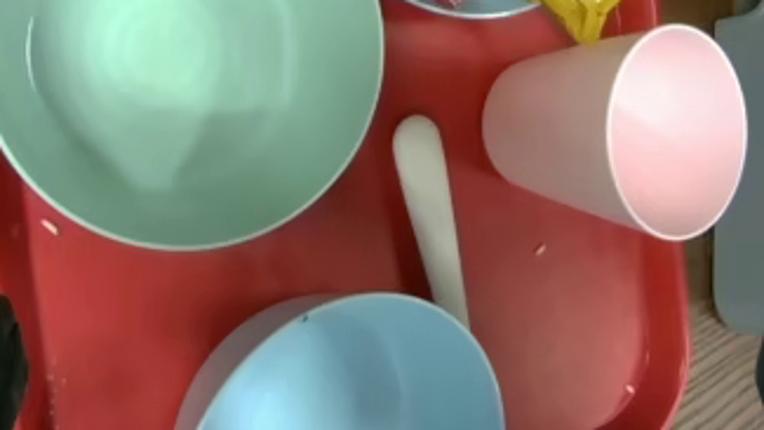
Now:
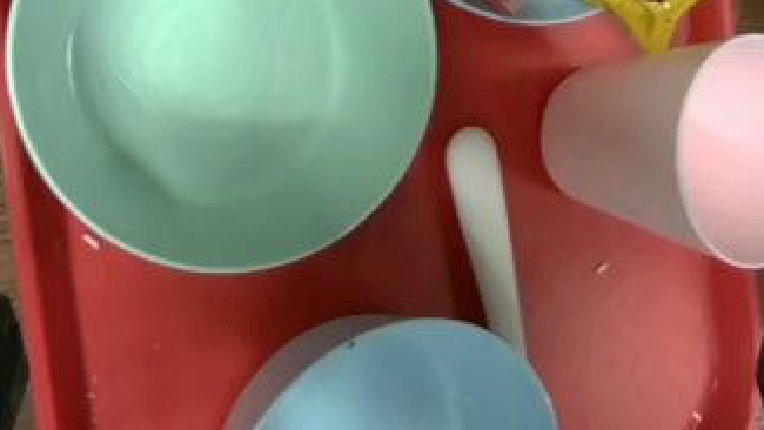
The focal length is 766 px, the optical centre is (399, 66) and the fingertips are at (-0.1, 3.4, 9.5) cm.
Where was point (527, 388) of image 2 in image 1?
[473, 361]
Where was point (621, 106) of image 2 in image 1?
[556, 94]
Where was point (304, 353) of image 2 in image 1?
[259, 329]
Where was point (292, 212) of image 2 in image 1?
[246, 195]
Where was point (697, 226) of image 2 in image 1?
[627, 204]
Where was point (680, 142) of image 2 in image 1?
[609, 126]
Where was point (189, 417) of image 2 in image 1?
[146, 395]
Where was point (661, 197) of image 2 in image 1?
[594, 178]
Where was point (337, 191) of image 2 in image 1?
[289, 175]
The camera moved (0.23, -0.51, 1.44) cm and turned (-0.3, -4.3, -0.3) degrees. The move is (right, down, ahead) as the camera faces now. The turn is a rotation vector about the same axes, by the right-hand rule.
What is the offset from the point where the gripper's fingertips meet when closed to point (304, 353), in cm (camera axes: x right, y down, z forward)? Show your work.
Match in image 1: (259, 329)
Lens distortion: small
Without the rotation = (259, 329) rotated by (0.3, 4.3, 0.3) degrees = (317, 321)
Disparity in y = 321 − 353 = -32 px
Pixels from centre = 321 − 66 = 255 px
Depth = (focal length × move down − pixels from centre × move ahead) / disparity = (766 × (-0.51) − 255 × 1.44) / (-32) = (-390.66 − 367.2) / (-32) = -757.86 / (-32) = 23.7 cm
Right of the camera = (x − centre x) × depth / focal length = (304 − 399) × 23.7 / 766 = -2.9 cm
Down from the camera = (y − centre y) × depth / focal length = (353 − 66) × 23.7 / 766 = 8.9 cm
Offset = (right, down, depth) − fingertips = (-2.9, 8.9, 23.7) − (-0.1, 3.4, 9.5) = (-2.8, 5.5, 14.2) cm
Would closing now pinch that exact spot? no
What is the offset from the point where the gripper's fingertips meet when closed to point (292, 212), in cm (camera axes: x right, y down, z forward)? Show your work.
Match in image 1: (246, 195)
Lens distortion: small
Without the rotation = (246, 195) rotated by (0.3, 4.3, 0.3) degrees = (304, 189)
Disparity in y = 189 − 212 = -23 px
Pixels from centre = 189 − 66 = 123 px
Depth = (focal length × move down − pixels from centre × move ahead) / disparity = (766 × (-0.51) − 123 × 1.44) / (-23) = (-390.66 − 177.12) / (-23) = -567.78 / (-23) = 24.7 cm
Right of the camera = (x − centre x) × depth / focal length = (292 − 399) × 24.7 / 766 = -3.5 cm
Down from the camera = (y − centre y) × depth / focal length = (212 − 66) × 24.7 / 766 = 4.7 cm
Offset = (right, down, depth) − fingertips = (-3.5, 4.7, 24.7) − (-0.1, 3.4, 9.5) = (-3.4, 1.3, 15.2) cm
Would closing now pinch that exact spot? no
